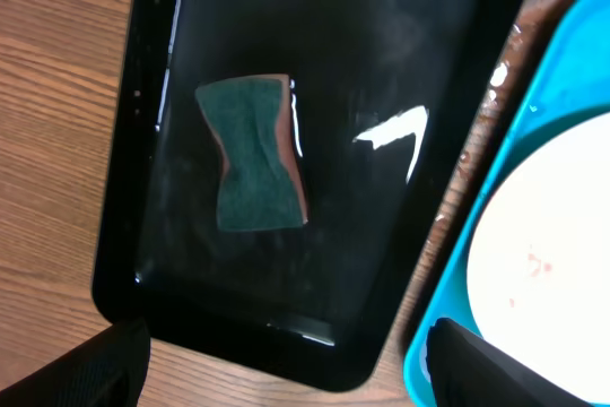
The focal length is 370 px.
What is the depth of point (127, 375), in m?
0.082
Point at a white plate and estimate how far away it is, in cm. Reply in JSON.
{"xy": [557, 271], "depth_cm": 23.5}
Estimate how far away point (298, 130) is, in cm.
23.3
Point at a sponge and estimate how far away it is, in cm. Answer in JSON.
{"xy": [244, 103], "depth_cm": 20.3}
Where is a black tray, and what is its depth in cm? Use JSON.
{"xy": [277, 300], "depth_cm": 26.3}
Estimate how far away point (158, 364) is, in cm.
29.2
